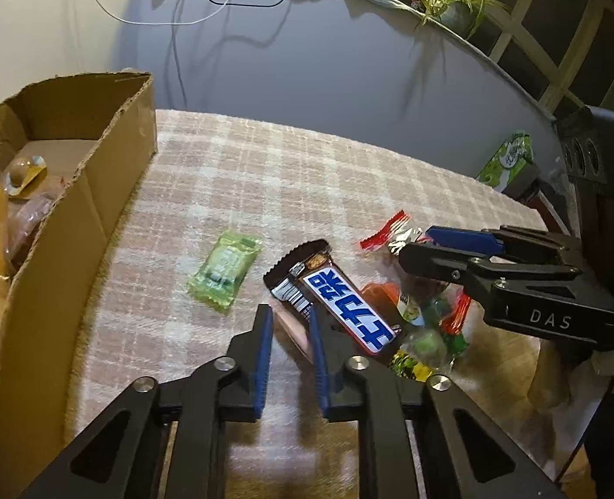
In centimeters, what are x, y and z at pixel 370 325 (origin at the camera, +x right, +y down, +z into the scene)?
(3.2, 3.7, 12.7)

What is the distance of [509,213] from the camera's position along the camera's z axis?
1.023ft

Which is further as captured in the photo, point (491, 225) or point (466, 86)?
point (466, 86)

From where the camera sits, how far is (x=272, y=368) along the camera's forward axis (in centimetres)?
12.2

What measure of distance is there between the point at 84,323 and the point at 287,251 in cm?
12.6

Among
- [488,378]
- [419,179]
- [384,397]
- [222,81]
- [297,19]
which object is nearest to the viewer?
[384,397]

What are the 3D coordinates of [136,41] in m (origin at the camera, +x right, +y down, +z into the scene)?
(-0.390, -0.487, 0.385)

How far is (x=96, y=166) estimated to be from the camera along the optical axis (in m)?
0.089

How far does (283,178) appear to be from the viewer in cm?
19.8

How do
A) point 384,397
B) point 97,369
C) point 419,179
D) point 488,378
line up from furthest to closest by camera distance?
point 419,179 > point 488,378 > point 97,369 > point 384,397

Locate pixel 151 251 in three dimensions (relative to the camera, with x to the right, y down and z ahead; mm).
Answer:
(-88, 1, 134)

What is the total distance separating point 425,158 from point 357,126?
27.3cm

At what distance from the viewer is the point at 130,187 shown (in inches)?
5.59

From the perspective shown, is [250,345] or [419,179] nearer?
[250,345]

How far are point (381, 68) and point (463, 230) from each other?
0.574 m

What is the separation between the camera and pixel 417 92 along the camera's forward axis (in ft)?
1.931

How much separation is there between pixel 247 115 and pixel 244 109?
1.9 cm

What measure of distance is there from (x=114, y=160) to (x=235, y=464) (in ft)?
0.525

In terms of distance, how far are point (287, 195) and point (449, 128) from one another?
0.751m

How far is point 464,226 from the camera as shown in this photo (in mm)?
246

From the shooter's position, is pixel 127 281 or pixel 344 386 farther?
pixel 127 281

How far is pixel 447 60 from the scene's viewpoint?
50.0 cm

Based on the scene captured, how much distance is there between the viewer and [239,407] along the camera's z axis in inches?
2.54
